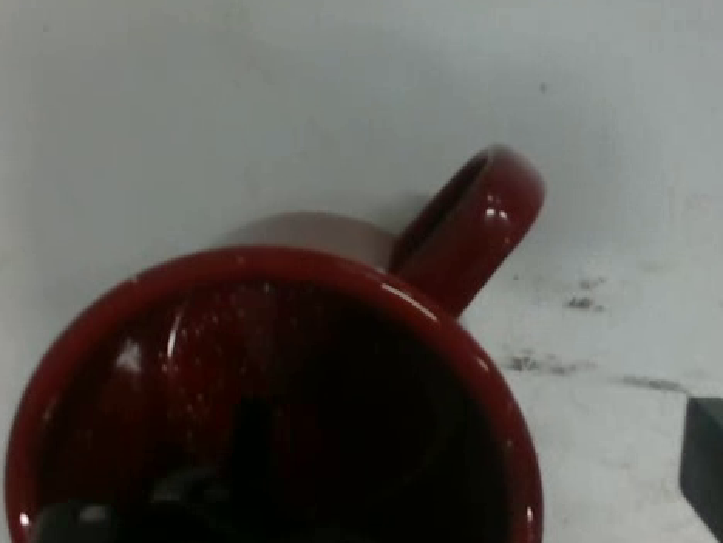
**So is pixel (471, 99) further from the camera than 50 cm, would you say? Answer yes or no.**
no

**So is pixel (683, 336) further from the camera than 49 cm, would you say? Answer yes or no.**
no

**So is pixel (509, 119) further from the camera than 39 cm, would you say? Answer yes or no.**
no

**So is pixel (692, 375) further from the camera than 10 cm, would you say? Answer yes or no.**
yes

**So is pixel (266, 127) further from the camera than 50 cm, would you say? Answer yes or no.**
no

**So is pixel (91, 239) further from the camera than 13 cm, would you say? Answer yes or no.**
yes

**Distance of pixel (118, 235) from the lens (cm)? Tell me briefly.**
I'd say 24.5 cm.

